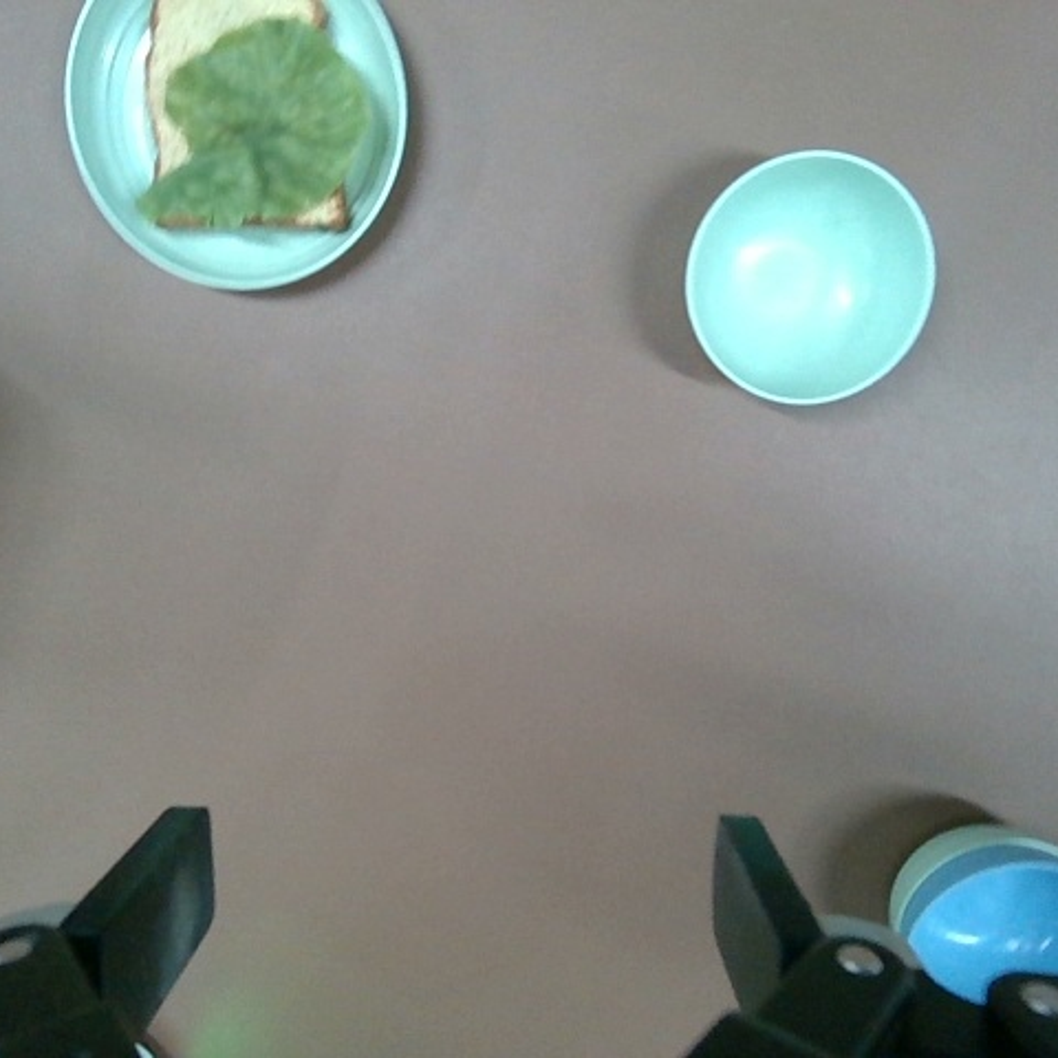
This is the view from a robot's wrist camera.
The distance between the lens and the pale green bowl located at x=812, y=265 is 51cm.
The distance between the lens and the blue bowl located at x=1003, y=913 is 58cm.
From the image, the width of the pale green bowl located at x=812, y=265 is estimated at 14cm.
